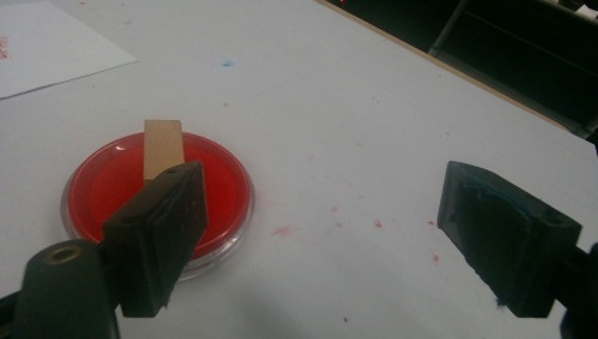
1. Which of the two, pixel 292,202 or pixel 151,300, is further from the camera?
That would be pixel 292,202.
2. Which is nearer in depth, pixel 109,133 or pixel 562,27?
The closer one is pixel 109,133.
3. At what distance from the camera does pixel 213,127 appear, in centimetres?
About 19.8 centimeters from the camera.
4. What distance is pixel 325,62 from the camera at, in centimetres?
31.9 centimeters, roughly.
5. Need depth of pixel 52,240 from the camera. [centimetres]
Close to 12.2 centimeters.
